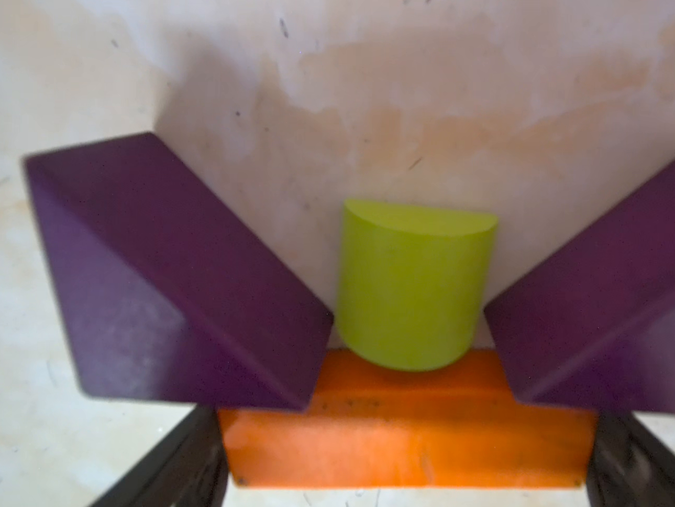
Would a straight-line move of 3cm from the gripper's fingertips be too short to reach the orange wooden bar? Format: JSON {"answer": false}
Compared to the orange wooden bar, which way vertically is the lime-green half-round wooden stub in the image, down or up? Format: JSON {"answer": "up"}
